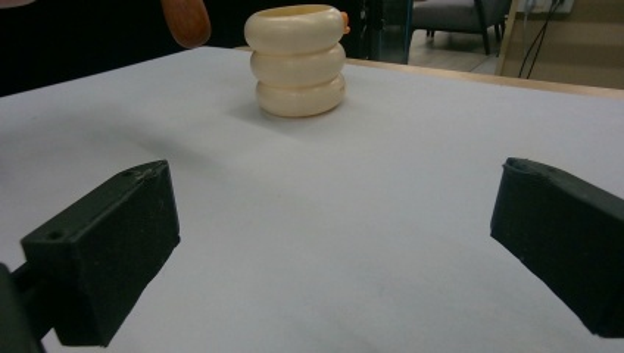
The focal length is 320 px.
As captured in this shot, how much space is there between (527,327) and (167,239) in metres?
0.151

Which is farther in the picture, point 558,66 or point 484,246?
point 558,66

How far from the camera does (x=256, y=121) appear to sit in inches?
13.61

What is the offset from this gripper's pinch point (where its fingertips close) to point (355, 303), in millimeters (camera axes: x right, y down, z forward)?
(13, 56, 43)

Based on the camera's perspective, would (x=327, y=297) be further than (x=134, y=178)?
Yes

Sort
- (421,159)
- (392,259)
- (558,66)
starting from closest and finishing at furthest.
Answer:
(392,259) < (421,159) < (558,66)

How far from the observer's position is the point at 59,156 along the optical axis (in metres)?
0.312

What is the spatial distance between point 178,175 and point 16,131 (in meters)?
0.262

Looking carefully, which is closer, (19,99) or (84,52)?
(19,99)

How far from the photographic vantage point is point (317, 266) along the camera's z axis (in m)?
0.176

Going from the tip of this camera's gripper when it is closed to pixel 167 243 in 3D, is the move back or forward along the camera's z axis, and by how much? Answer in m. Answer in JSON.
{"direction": "back", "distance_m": 0.028}

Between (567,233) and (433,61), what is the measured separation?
128.15 inches

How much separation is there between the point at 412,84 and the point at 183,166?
11.45 inches

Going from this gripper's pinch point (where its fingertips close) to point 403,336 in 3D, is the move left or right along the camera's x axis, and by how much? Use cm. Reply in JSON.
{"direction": "right", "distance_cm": 3.2}

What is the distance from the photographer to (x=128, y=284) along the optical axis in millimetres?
69

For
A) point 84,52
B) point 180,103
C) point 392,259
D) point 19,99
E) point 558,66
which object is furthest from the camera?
point 558,66

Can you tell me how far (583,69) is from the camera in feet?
3.849

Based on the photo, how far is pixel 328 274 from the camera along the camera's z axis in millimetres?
172

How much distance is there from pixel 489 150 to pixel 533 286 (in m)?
0.133

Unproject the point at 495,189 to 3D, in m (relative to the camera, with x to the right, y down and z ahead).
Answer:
(0.125, 0.009, 0.217)

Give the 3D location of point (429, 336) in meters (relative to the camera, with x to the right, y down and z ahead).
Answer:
(0.051, 0.070, 0.139)

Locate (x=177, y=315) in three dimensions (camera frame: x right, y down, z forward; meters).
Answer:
(-0.067, 0.069, 0.158)

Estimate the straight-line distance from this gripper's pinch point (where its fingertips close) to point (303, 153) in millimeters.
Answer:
170

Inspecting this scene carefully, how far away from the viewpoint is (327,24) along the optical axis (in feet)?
0.985

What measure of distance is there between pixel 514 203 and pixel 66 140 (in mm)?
413

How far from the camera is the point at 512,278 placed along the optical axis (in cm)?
15.9

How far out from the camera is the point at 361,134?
301 millimetres
